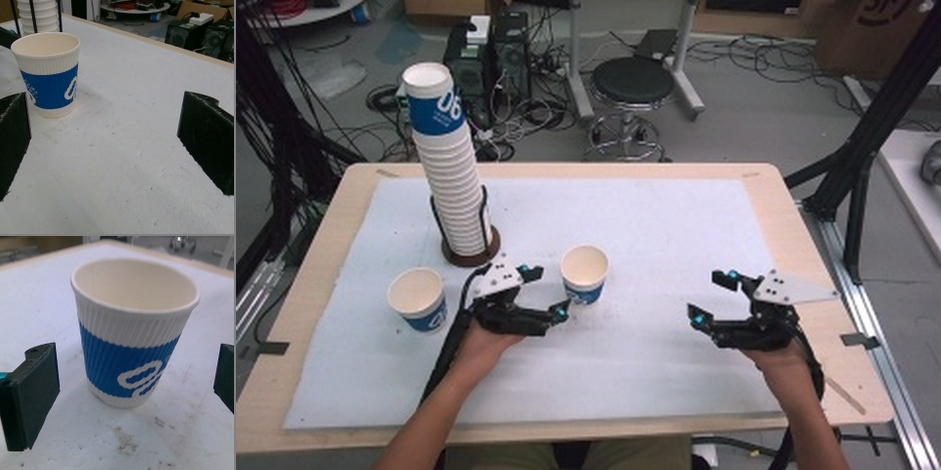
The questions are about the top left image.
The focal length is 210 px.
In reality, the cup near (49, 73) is 0.065 meters wide.
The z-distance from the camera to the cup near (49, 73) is 0.234 meters.
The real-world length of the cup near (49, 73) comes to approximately 0.108 meters.
